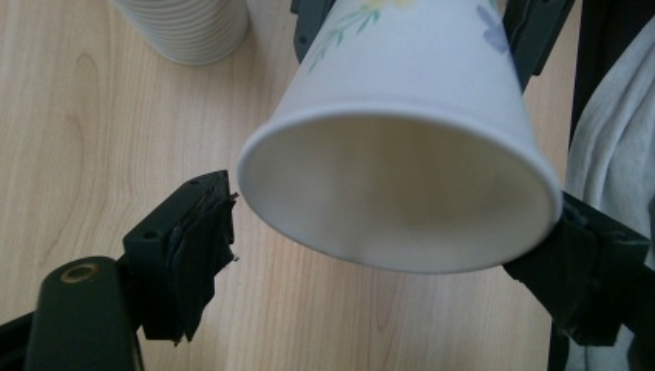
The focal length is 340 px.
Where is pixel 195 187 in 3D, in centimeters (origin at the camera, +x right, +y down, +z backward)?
(-3.3, 0.1, -8.3)

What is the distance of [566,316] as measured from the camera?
68 mm

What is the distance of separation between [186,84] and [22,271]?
15.8 centimetres

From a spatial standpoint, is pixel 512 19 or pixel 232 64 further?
pixel 232 64

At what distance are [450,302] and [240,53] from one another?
8.93 inches

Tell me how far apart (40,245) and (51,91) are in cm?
10.0

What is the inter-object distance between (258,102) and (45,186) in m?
0.147

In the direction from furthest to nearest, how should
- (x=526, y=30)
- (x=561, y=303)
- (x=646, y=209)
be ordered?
(x=646, y=209) → (x=526, y=30) → (x=561, y=303)

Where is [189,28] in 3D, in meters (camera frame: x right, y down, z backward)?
(-0.075, -0.086, -0.182)

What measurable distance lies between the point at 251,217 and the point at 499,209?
0.175 meters

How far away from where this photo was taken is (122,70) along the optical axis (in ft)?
0.729

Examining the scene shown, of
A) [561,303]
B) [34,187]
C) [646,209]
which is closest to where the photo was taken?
[561,303]

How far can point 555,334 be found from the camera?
10.68 inches

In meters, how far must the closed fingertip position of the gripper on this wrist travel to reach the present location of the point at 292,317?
0.147

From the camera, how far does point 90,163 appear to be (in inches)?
8.58

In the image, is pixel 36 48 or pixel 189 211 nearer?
pixel 189 211

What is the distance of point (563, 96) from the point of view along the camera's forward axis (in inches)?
9.86

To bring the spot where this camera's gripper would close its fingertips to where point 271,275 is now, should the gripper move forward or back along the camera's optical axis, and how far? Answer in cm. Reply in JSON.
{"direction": "forward", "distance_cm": 11.4}

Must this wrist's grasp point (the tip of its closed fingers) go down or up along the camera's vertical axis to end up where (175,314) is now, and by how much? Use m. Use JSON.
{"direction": "down", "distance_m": 0.025}

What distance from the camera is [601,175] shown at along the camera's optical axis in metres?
0.250

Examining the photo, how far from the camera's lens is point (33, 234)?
21.3cm

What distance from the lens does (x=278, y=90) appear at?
0.231m

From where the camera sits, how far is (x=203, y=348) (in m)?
0.219

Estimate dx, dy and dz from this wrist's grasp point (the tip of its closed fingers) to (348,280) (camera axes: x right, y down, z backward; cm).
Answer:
(0.5, 6.3, -11.8)

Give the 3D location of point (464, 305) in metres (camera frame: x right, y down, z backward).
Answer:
(0.097, 0.085, -0.236)

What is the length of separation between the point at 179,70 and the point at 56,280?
0.197 meters

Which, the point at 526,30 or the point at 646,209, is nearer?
the point at 526,30
